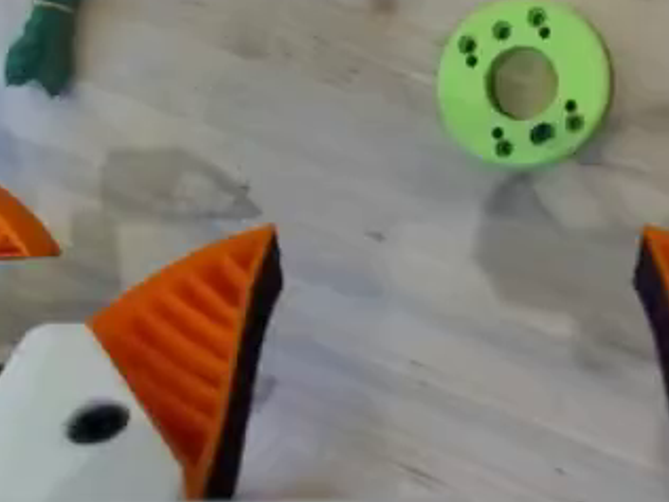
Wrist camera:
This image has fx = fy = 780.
**Question:** 72cm — is the spot at <530, 28> closer than that to the camera? (Y/N)
**Answer:** Y

**Question:** What distance separates the spot at <468, 359> from the camera?
**Answer:** approximately 43.5cm

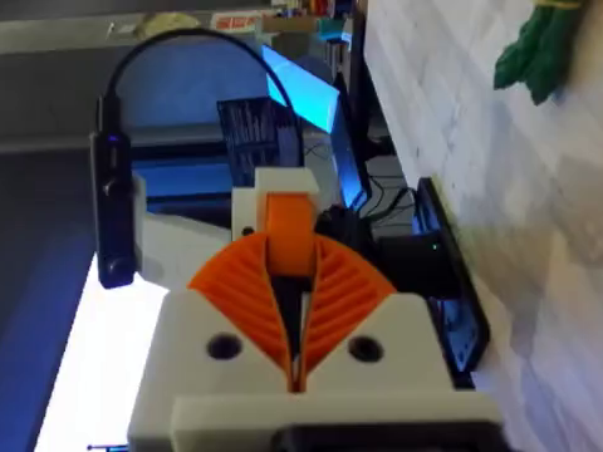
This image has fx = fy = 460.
**Question:** 60cm — is the spot at <550, 398> closer than that to the camera? (Y/N)
**Answer:** Y

**Question:** What distance separates the spot at <69, 317> from the camera?
**Answer:** approximately 251.8cm

